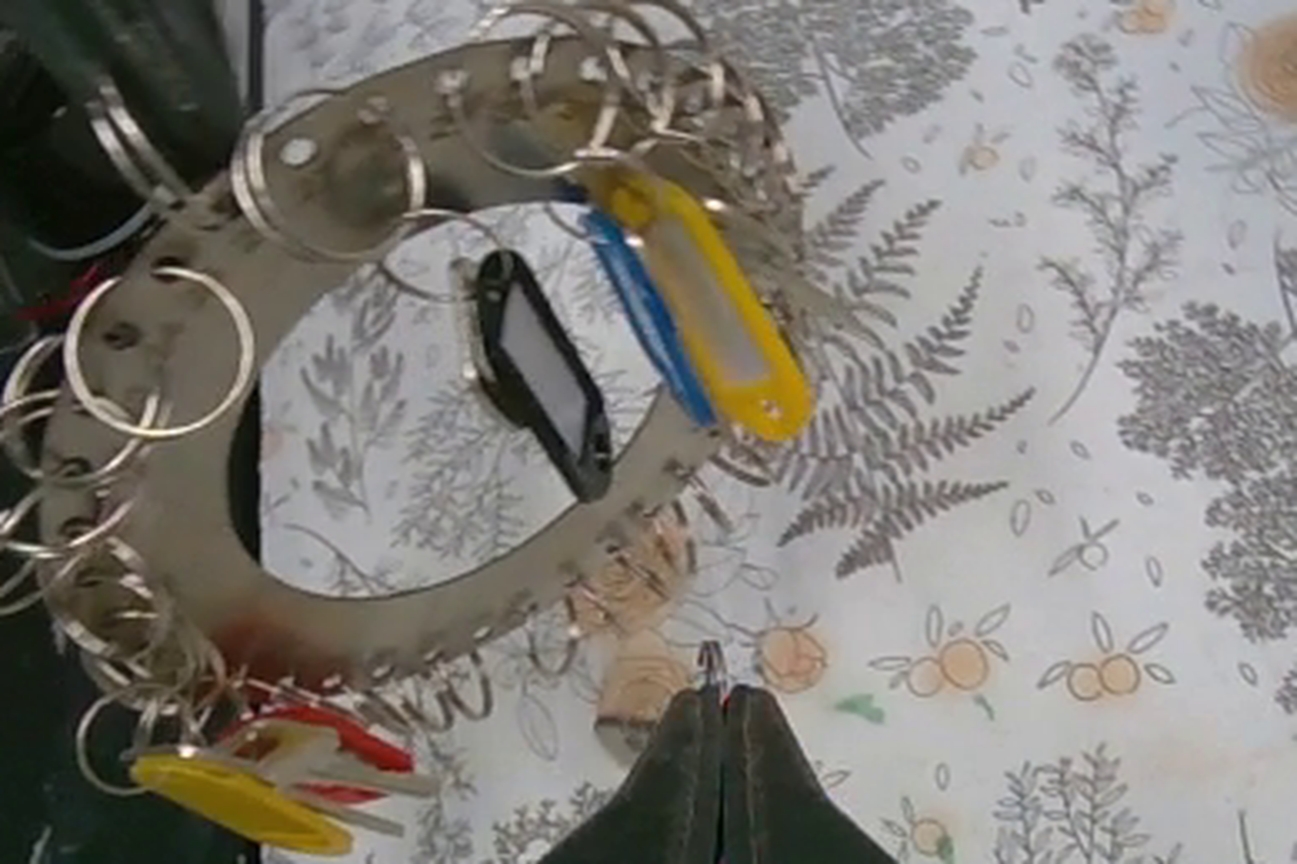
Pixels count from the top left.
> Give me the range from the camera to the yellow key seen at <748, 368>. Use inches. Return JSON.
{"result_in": 8.1}
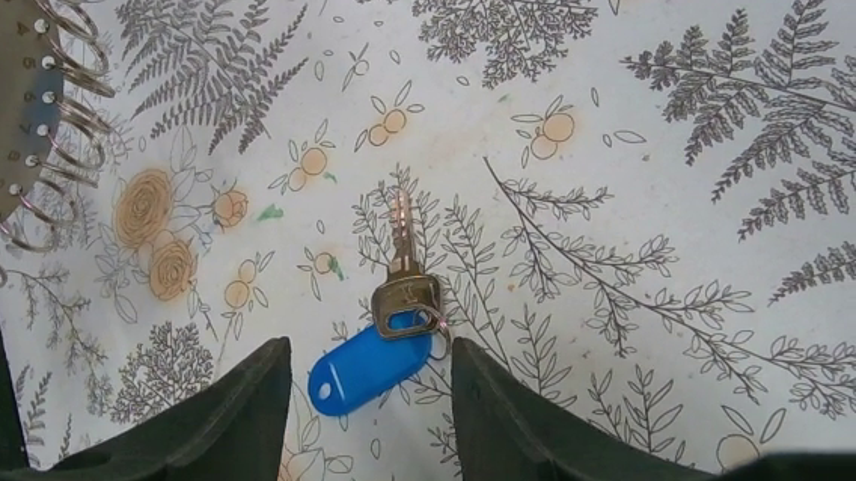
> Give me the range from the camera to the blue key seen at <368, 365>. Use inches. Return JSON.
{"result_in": 7.7}
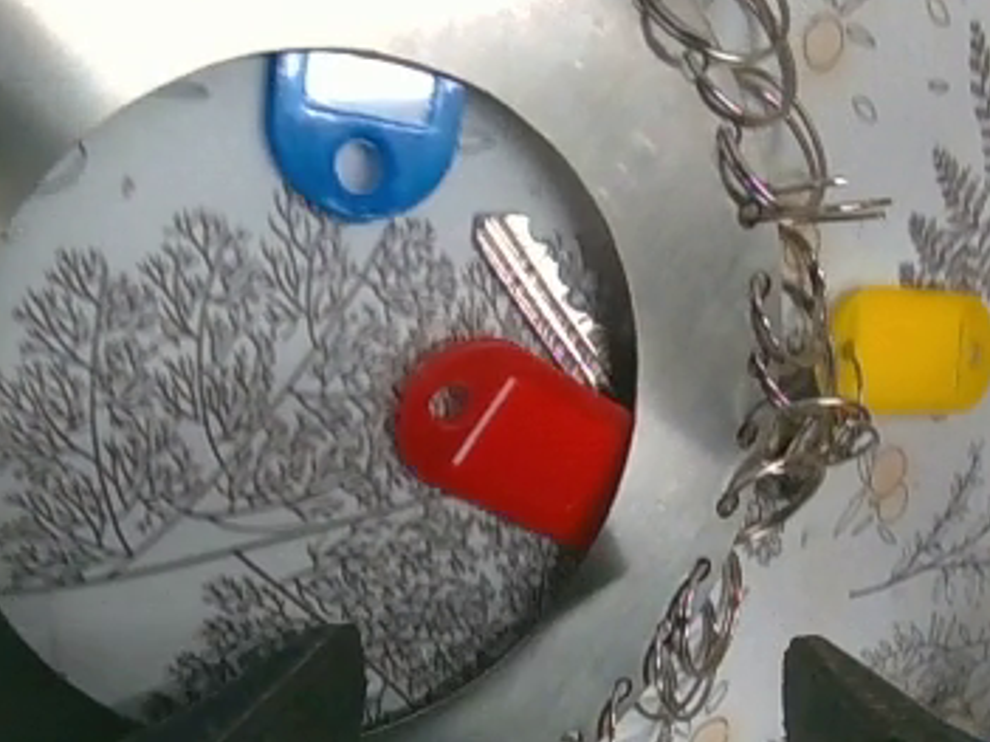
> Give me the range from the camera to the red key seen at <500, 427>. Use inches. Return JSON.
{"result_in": 5.9}
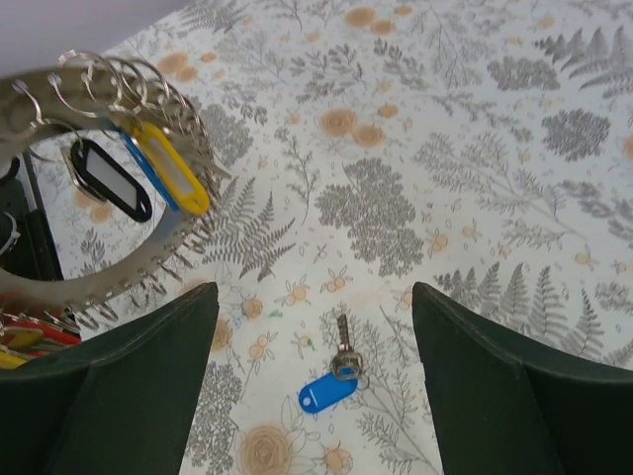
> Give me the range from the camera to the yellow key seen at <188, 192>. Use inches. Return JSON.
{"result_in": 6.9}
